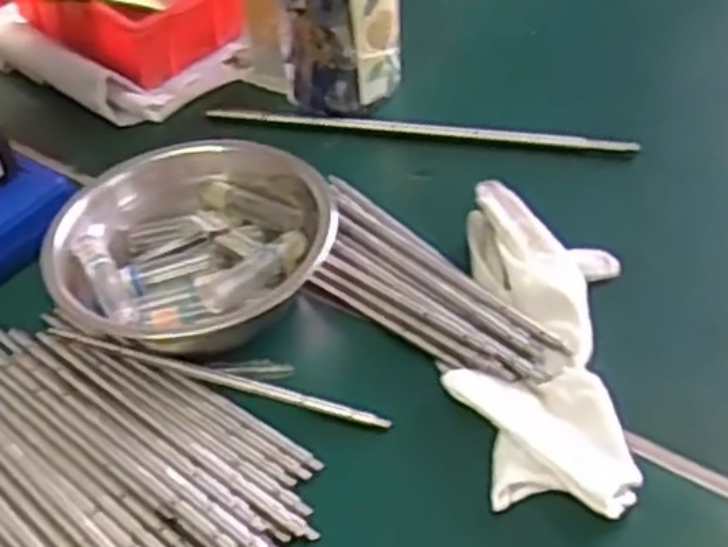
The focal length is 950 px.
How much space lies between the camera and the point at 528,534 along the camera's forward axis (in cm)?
35.4

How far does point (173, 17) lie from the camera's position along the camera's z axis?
56.5 centimetres

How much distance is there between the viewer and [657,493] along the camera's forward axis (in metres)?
0.356

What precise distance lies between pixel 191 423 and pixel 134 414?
0.024 metres

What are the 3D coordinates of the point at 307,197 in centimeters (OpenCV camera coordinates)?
(-2.6, -3.5, 43.5)

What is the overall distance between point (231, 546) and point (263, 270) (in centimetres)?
12.6

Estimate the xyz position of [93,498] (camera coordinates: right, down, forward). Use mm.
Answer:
(-103, 86, 360)

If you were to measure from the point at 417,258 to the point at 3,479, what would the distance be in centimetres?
20.8

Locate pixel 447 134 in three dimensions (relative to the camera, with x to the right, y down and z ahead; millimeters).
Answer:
(47, -78, 532)

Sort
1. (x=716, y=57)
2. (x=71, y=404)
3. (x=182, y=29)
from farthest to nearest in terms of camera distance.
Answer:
(x=716, y=57) → (x=182, y=29) → (x=71, y=404)

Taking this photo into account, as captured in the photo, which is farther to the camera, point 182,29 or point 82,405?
point 182,29

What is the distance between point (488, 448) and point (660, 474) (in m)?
0.065

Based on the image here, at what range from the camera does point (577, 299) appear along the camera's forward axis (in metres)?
0.423

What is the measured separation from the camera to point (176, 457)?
37.5 cm

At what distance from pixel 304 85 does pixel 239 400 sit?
8.87 inches

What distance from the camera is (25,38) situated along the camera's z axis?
599mm

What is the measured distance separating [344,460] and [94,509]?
9.8cm

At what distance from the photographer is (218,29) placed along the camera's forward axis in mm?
606

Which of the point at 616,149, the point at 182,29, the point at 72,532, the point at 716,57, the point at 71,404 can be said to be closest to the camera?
the point at 72,532

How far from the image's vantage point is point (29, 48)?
0.598m

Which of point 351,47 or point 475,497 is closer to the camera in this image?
point 475,497

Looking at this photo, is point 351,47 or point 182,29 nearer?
point 351,47

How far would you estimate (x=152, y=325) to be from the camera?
40.5cm
